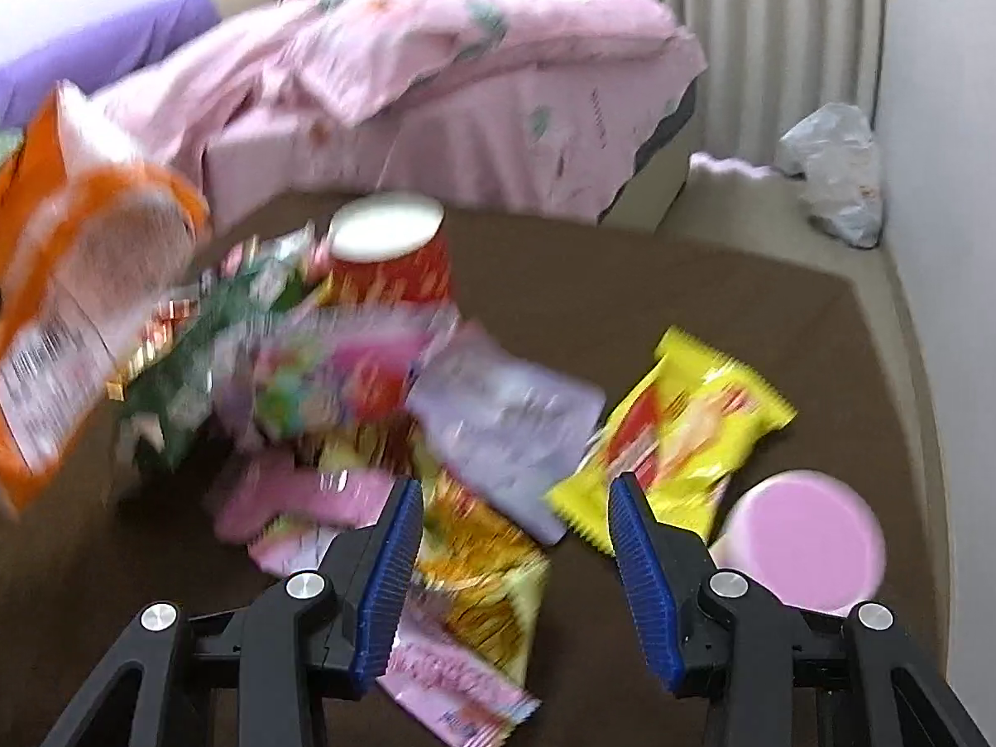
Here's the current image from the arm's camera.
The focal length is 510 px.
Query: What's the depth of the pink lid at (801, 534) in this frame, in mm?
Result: 122
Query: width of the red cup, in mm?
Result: 51
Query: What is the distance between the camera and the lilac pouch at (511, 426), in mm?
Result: 225
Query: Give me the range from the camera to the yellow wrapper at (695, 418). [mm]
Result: 229
